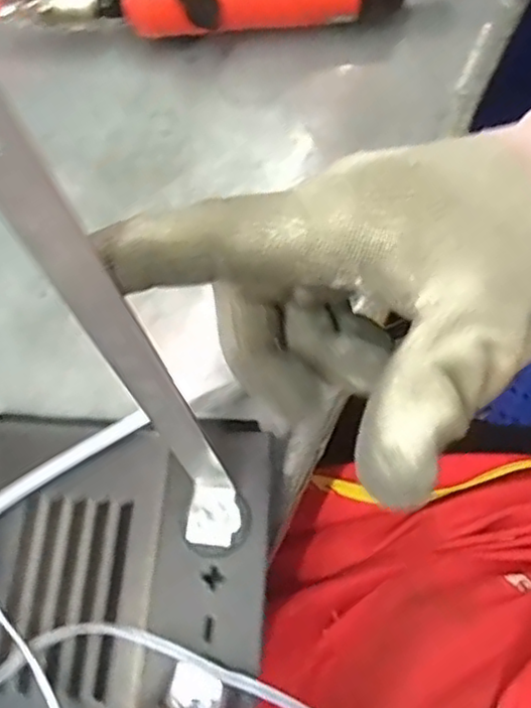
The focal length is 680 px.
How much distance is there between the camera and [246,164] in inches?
14.32

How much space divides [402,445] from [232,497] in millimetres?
165

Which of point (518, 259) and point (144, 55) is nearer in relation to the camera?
point (518, 259)

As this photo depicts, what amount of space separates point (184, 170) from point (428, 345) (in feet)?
0.774

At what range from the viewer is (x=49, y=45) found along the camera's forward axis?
0.369 metres

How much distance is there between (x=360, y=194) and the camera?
0.166 meters

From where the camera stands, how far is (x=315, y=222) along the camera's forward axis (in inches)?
6.55

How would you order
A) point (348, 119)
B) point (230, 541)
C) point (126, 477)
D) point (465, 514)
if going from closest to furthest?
point (230, 541) < point (126, 477) < point (348, 119) < point (465, 514)

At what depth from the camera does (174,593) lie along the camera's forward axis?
12.01 inches

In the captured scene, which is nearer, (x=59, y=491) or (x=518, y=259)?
(x=518, y=259)

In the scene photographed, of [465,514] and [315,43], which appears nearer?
[315,43]

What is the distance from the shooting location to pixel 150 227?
0.173 m

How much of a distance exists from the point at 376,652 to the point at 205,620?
5.25 inches

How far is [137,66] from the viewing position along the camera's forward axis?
14.51 inches

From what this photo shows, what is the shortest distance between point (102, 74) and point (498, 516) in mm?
341

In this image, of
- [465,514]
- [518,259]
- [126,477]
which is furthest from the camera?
[465,514]

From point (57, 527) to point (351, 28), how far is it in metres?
0.300

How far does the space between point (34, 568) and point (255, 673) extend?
10.9 centimetres

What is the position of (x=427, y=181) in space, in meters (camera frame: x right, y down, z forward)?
(0.040, -0.043, 0.167)

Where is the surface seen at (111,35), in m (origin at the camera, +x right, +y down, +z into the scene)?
(-0.086, -0.178, 0.370)

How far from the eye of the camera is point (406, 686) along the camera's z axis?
368 millimetres

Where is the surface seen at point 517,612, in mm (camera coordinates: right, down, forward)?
(129, 132, 360)

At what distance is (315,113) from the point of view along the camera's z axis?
14.35 inches
